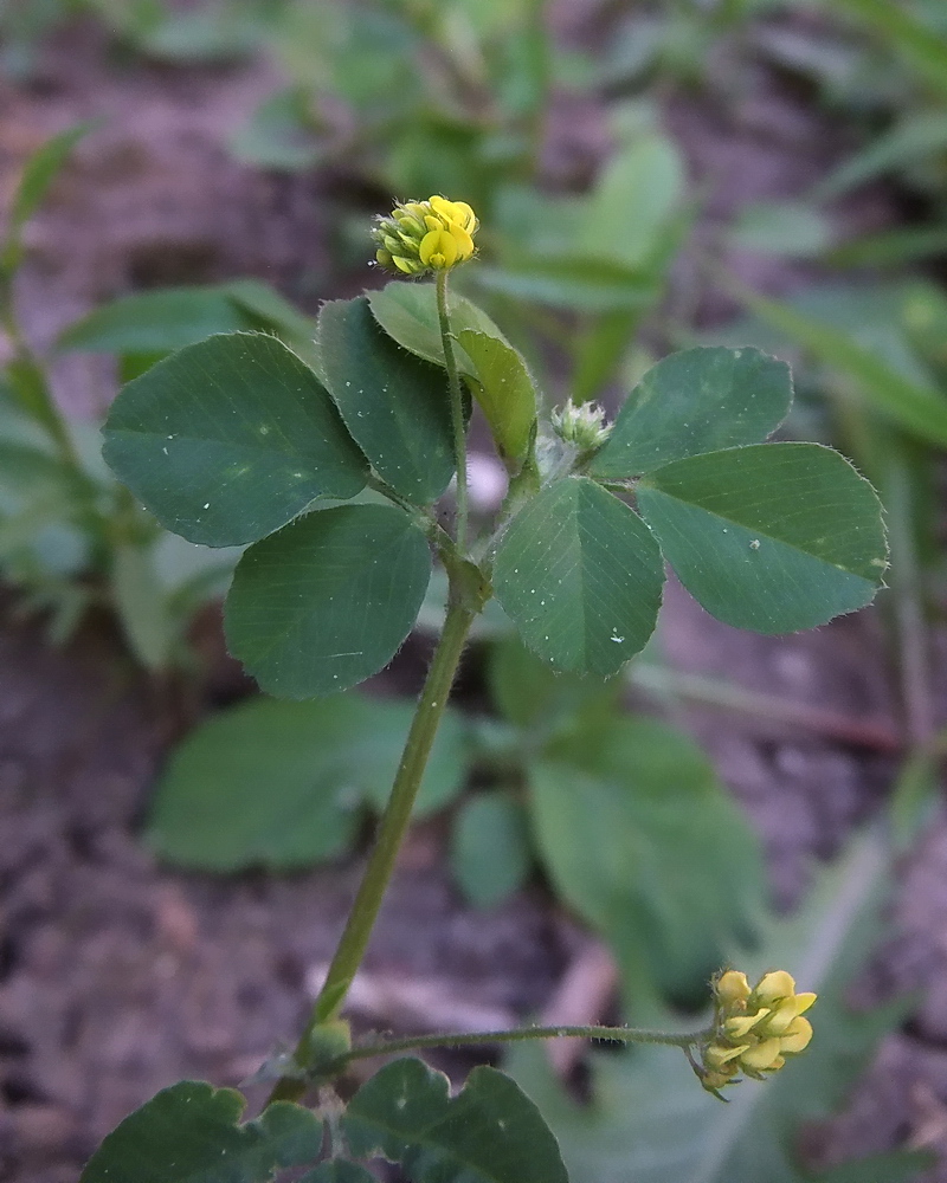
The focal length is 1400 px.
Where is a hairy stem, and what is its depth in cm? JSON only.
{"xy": [387, 832], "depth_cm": 7.6}
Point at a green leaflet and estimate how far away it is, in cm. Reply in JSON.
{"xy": [231, 439], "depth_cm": 7.5}
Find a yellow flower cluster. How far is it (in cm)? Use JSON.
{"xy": [754, 1027], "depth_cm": 6.8}
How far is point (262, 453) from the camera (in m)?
0.074
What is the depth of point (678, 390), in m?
0.081
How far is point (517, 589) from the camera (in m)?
0.070
